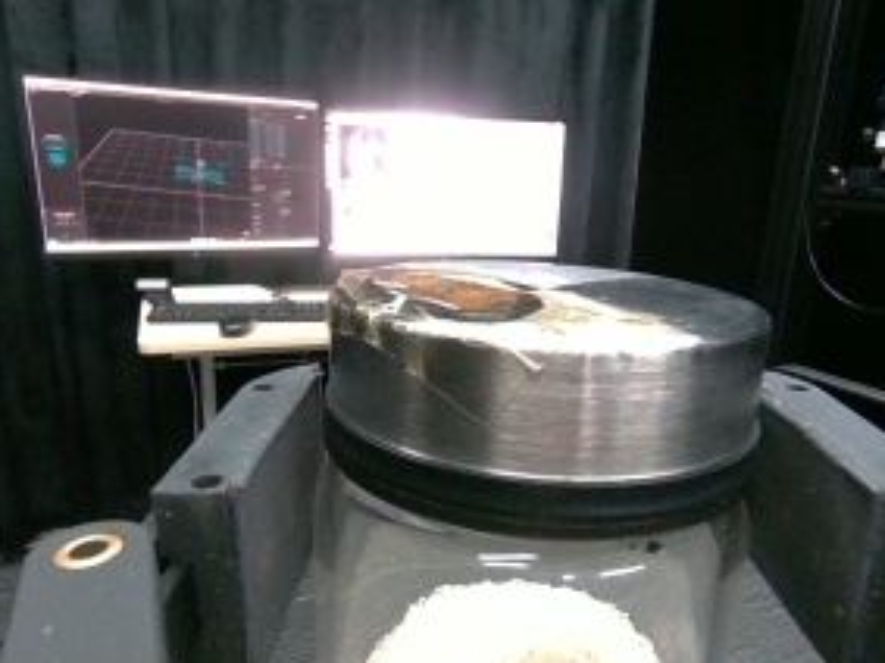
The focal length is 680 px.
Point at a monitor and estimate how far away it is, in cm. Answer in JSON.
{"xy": [173, 170], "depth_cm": 170.8}
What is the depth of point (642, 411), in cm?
7.1
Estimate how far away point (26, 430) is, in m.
1.90
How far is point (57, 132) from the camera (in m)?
1.56
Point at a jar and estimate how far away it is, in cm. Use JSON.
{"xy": [542, 386], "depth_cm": 6.9}
